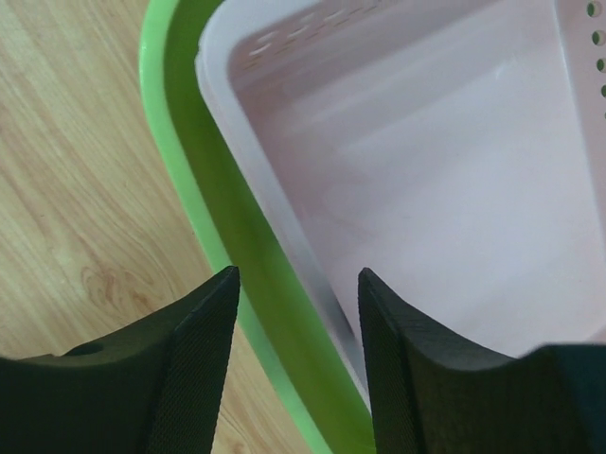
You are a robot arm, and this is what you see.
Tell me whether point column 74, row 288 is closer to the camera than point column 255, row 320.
No.
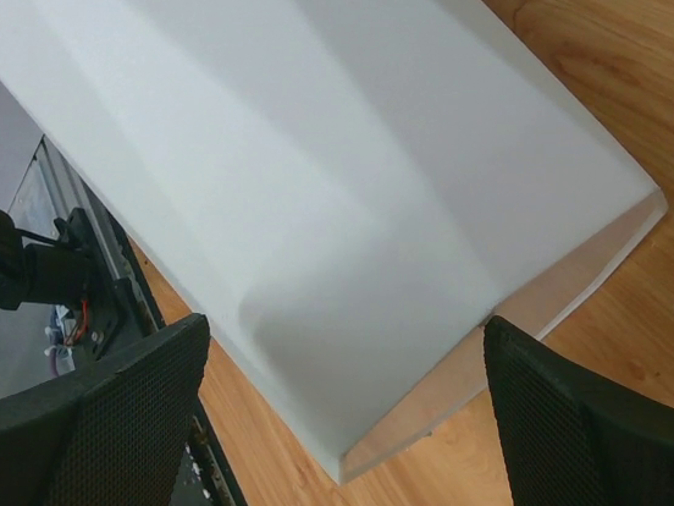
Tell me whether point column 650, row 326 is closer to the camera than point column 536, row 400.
No.
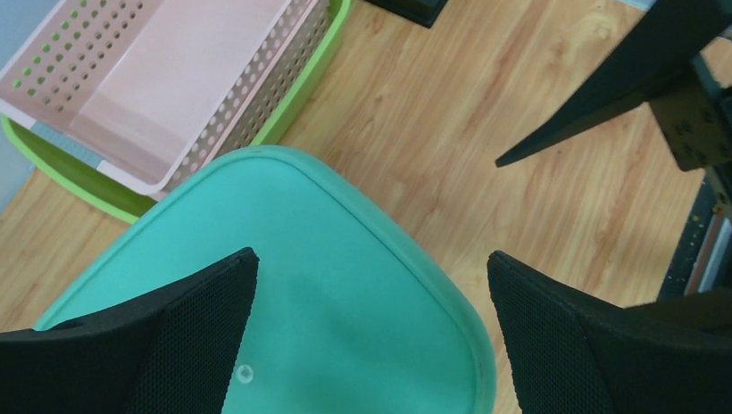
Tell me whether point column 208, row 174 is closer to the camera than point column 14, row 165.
Yes.
